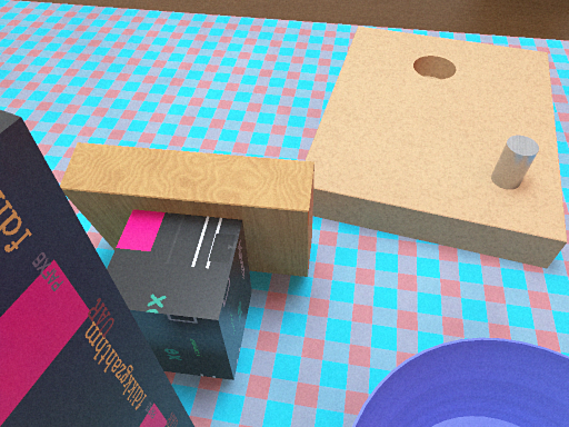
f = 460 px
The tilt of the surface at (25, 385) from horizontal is 90 deg.
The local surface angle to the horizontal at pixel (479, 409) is 56 deg.
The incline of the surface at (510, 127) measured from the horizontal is 0 deg.
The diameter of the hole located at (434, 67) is 0.033 m.
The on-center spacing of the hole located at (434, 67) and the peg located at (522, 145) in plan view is 0.124 m.
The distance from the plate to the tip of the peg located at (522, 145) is 0.028 m.
